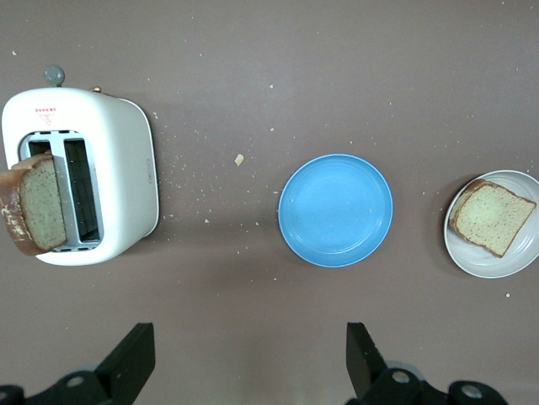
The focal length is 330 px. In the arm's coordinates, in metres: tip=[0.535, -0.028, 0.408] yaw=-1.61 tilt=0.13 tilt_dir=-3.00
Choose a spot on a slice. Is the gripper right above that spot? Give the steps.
Slice: pixel (30, 202)
Where the gripper would land: (260, 191)
Error right in the image ≈ -0.243 m
Error up in the image ≈ 0.030 m, after correcting for the viewing angle (in raw pixels, the point is below the landing spot)
Image right, in the arm's axes = (cos(yaw), sin(yaw)) = (cos(-1.61), sin(-1.61)) = (-0.039, -0.999)
Image up, in the arm's axes = (-sin(yaw), cos(yaw)) = (0.999, -0.039)
Move = error right × image right + error up × image up = -0.243 × (-0.039, -0.999) + 0.030 × (0.999, -0.039) = (0.039, 0.242) m
New position = tip + move = (0.535, -0.028) + (0.039, 0.242) = (0.574, 0.214) m
Length of the move = √(0.039² + 0.242²) = 0.245 m
Lined up (within 0.02 m)? 0.245 ≥ 0.02, so no
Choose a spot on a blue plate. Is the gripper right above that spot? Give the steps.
Blue plate: pixel (335, 204)
Where the gripper would land: (260, 191)
Error right in the image ≈ 0.132 m
Error up in the image ≈ -0.027 m
Image right, in the arm's axes = (cos(yaw), sin(yaw)) = (cos(-1.61), sin(-1.61)) = (-0.039, -0.999)
Image up, in the arm's axes = (-sin(yaw), cos(yaw)) = (0.999, -0.039)
Move = error right × image right + error up × image up = 0.132 × (-0.039, -0.999) + (-0.027) × (0.999, -0.039) = (-0.032, -0.131) m
New position = tip + move = (0.535, -0.028) + (-0.032, -0.131) = (0.503, -0.159) m
Length of the move = √((-0.032)² + (-0.131)²) = 0.135 m
Lined up (within 0.02 m)? 0.135 ≥ 0.02, so no
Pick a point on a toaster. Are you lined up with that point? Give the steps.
Toaster: pixel (96, 134)
Where the gripper would land: (260, 191)
Error right in the image ≈ -0.194 m
Error up in the image ≈ 0.101 m
Image right, in the arm's axes = (cos(yaw), sin(yaw)) = (cos(-1.61), sin(-1.61)) = (-0.039, -0.999)
Image up, in the arm's axes = (-sin(yaw), cos(yaw)) = (0.999, -0.039)
Move = error right × image right + error up × image up = -0.194 × (-0.039, -0.999) + 0.101 × (0.999, -0.039) = (0.108, 0.190) m
New position = tip + move = (0.535, -0.028) + (0.108, 0.190) = (0.643, 0.162) m
Length of the move = √(0.108² + 0.190²) = 0.219 m
Lined up (within 0.02 m)? 0.219 ≥ 0.02, so no
